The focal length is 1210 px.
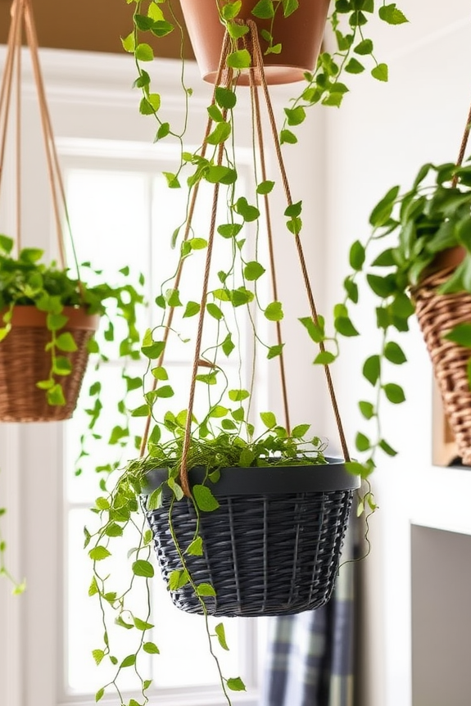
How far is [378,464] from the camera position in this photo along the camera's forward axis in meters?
2.29

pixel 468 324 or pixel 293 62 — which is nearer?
pixel 468 324

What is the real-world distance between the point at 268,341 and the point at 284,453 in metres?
1.38

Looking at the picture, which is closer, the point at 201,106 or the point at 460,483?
the point at 460,483

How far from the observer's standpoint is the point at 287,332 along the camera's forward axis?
2.54 metres

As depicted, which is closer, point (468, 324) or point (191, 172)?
point (468, 324)

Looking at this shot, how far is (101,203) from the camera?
2523mm

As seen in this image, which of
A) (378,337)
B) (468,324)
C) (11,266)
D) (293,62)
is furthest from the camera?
(378,337)

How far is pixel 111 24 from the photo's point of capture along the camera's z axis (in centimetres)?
245

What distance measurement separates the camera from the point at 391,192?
92cm

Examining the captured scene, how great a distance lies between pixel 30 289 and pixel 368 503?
25.7 inches

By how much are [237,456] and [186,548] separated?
0.10 metres

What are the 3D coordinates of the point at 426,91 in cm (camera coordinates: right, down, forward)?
(34, -46, 214)

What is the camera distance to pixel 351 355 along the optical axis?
2439mm

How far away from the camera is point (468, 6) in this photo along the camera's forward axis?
6.59ft

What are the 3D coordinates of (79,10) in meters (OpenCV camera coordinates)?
(-0.31, -0.68, 2.43)

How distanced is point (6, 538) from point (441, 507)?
0.86 meters

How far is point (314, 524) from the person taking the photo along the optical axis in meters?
1.08

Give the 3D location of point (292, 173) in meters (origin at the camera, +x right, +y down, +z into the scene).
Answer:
(0.12, -0.38, 2.57)

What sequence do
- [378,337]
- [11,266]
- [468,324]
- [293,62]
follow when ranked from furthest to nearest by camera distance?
[378,337] > [11,266] > [293,62] > [468,324]

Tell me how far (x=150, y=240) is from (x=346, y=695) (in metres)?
1.01

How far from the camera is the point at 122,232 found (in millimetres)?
2535

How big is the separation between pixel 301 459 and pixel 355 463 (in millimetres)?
249
